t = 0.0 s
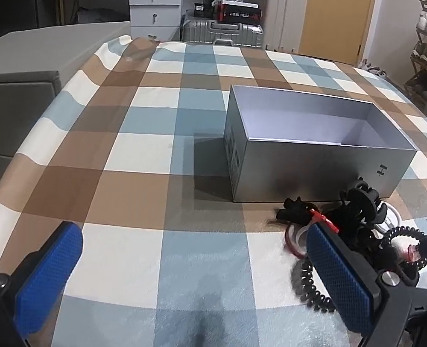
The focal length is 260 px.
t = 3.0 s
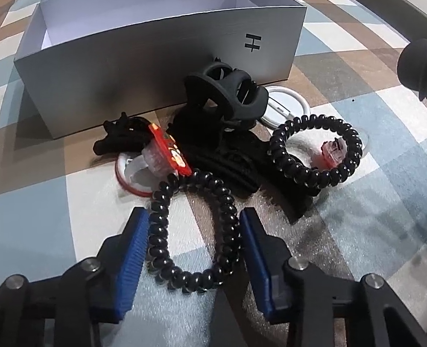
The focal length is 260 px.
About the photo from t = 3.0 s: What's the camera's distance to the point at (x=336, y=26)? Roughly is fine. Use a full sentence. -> From the lens, the point at (x=336, y=26) is about 27 cm away.
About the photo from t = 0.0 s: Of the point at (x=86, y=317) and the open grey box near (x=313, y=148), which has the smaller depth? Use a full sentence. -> Comparing the point at (x=86, y=317) and the open grey box near (x=313, y=148), the smaller distance from the camera belongs to the point at (x=86, y=317).
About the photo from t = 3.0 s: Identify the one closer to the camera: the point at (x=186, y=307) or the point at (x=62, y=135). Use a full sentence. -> Looking at the point at (x=186, y=307) and the point at (x=62, y=135), what sits nearer the lens is the point at (x=186, y=307).
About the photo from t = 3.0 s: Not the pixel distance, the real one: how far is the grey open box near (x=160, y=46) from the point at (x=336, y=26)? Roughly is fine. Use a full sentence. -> The grey open box near (x=160, y=46) and the point at (x=336, y=26) are 26 cm apart.
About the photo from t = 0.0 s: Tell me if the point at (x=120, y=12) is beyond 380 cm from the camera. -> No.
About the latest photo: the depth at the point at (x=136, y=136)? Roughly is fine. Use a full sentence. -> Along the camera's viewing axis, the point at (x=136, y=136) is 14 cm out.
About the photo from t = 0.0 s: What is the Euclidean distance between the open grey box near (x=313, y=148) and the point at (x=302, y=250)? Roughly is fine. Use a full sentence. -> Between the open grey box near (x=313, y=148) and the point at (x=302, y=250), the distance is 8 cm.
